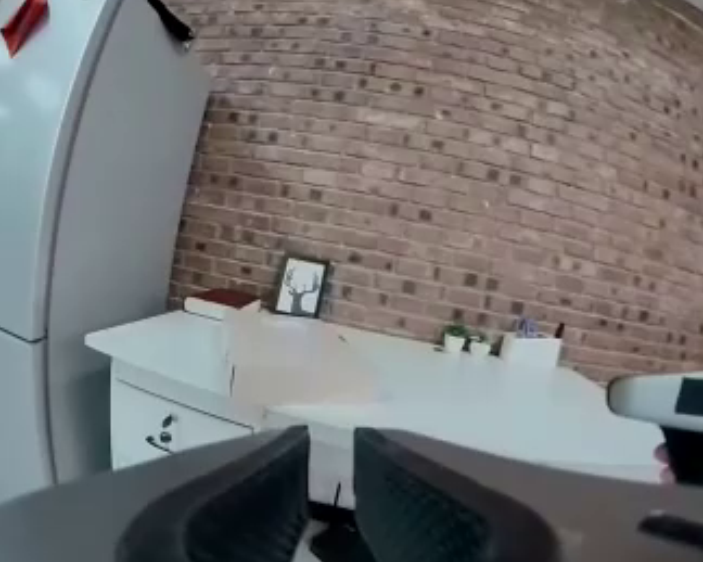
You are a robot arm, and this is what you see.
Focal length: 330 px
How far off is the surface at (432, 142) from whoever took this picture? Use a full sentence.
The depth at the surface at (432, 142) is 40.3 inches.
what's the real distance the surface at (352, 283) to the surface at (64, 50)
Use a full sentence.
The actual distance between the surface at (352, 283) and the surface at (64, 50) is close to 38.9 inches.
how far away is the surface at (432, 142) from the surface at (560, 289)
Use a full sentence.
The surface at (432, 142) lies at a distance from the surface at (560, 289) of about 26.3 inches.
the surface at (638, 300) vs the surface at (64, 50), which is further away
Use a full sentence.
In this photo, of the surface at (638, 300) and the surface at (64, 50), the more distant one is the surface at (638, 300).
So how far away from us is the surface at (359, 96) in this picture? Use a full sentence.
The range from the camera to the surface at (359, 96) is 40.5 inches.
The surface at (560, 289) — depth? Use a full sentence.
The picture puts the surface at (560, 289) at a depth of 40.7 inches.
